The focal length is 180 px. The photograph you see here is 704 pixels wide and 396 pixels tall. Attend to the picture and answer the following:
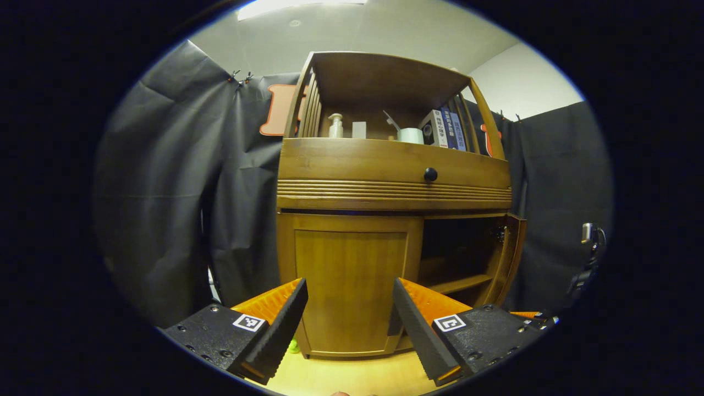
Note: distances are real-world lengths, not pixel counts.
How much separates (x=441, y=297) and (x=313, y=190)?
24.7 centimetres

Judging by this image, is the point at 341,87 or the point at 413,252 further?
the point at 341,87

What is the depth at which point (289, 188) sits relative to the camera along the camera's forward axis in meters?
0.281

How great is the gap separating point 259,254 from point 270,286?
0.189 metres

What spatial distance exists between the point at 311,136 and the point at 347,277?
0.481 metres

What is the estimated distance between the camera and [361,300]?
0.296 meters

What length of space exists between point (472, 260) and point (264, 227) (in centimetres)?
77.3

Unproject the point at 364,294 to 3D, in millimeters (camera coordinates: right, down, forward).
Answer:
(23, 209, 296)

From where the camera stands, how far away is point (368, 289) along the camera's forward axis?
0.296 metres

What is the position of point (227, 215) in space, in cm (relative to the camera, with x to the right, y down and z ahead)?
(-48.0, 6.8, 55.1)

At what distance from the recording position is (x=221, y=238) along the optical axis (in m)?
0.520

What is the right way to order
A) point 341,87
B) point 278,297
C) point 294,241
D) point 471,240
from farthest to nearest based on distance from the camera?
point 341,87 > point 471,240 > point 294,241 > point 278,297

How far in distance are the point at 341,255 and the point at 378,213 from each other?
104 mm

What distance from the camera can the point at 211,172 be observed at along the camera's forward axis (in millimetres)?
488

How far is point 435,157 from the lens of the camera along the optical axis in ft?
0.991

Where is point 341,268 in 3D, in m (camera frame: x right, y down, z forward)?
(-0.020, 0.138, 0.291)

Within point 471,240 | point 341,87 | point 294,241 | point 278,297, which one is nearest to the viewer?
point 278,297

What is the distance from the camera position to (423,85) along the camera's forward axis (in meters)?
0.498

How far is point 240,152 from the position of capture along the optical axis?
616 millimetres

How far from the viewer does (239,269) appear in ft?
1.837

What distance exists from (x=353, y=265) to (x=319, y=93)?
70.9 cm

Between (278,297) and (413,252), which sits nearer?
(278,297)

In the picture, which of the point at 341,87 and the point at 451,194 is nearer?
the point at 451,194
